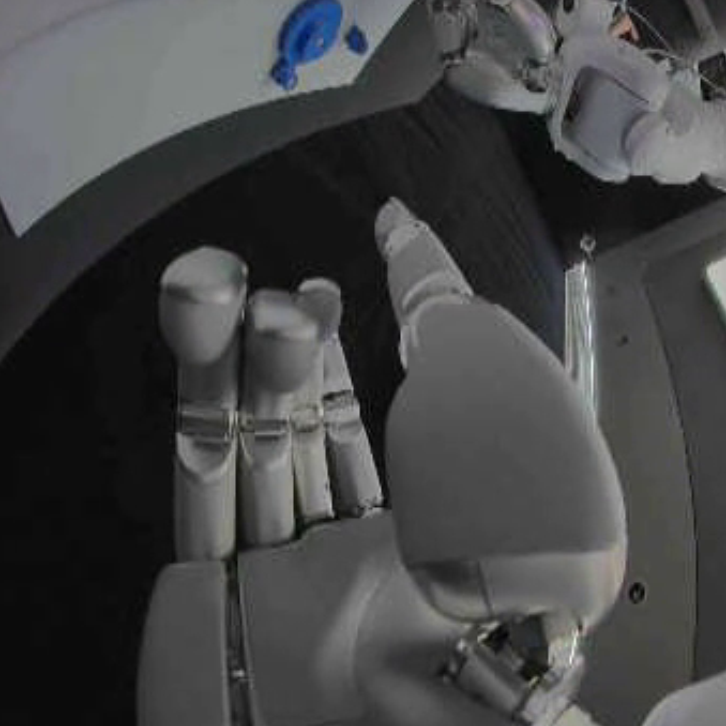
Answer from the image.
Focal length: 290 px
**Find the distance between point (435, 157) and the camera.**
Point (435, 157) sits about 119.2 centimeters away.

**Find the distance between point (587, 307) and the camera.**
Point (587, 307) sits about 206.1 centimeters away.

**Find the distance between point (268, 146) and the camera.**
Point (268, 146) sits about 33.7 centimeters away.

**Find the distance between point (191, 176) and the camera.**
Point (191, 176) sits about 25.3 centimeters away.

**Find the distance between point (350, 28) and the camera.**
Point (350, 28) sits about 21.5 centimeters away.

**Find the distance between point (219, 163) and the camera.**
Point (219, 163) sits about 27.8 centimeters away.

